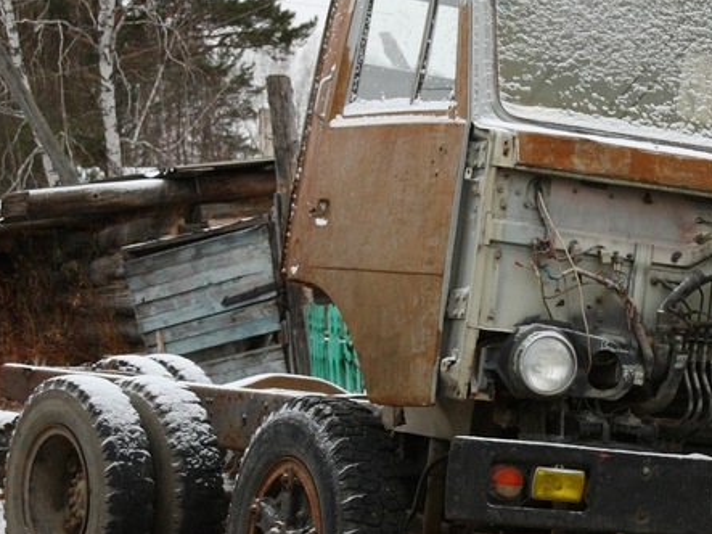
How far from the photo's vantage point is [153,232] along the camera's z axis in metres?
19.8

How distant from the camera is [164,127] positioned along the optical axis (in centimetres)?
4084

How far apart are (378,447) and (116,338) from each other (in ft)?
44.8

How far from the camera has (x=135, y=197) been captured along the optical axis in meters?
18.6

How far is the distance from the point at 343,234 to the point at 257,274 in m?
12.1

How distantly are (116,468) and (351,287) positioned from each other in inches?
70.2

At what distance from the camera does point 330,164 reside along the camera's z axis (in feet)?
22.1

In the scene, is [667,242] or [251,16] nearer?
[667,242]

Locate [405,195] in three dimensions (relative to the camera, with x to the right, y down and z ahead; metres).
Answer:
(0.17, -0.24, 6.03)

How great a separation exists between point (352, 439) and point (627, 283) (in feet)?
3.59

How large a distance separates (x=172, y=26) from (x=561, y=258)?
2623cm

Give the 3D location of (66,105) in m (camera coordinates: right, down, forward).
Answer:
(-5.65, -3.18, 36.43)

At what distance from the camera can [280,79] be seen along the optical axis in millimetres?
15236

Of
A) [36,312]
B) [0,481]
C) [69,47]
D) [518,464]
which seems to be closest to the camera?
[518,464]

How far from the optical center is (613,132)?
5882mm

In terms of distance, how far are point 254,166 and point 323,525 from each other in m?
13.2

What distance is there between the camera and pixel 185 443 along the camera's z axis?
7757 millimetres

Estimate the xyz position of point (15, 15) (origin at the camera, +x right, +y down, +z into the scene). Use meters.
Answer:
(-6.00, -4.46, 32.85)

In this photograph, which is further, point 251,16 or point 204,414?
point 251,16

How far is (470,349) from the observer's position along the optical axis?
18.2 feet

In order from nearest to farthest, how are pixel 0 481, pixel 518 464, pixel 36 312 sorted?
1. pixel 518 464
2. pixel 0 481
3. pixel 36 312

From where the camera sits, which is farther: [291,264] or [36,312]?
[36,312]

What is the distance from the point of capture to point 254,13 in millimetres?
36009
